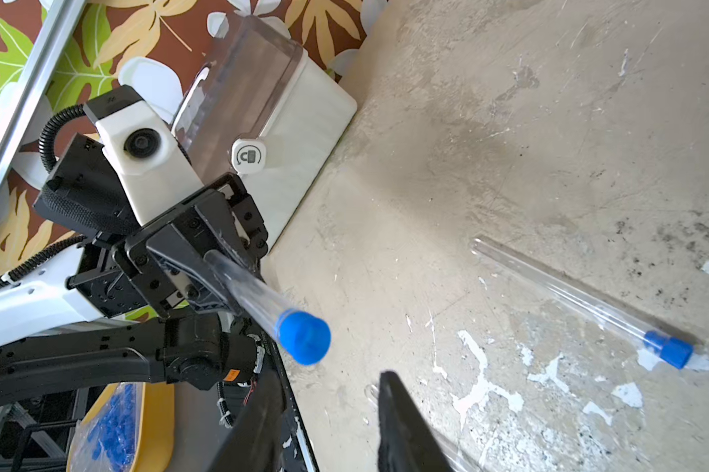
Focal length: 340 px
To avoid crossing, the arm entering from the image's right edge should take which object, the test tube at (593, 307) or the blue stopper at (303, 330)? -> the test tube
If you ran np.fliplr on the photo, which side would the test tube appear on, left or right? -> left
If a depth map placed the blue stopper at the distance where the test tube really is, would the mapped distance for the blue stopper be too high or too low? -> too high
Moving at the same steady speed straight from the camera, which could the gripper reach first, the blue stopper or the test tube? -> the blue stopper
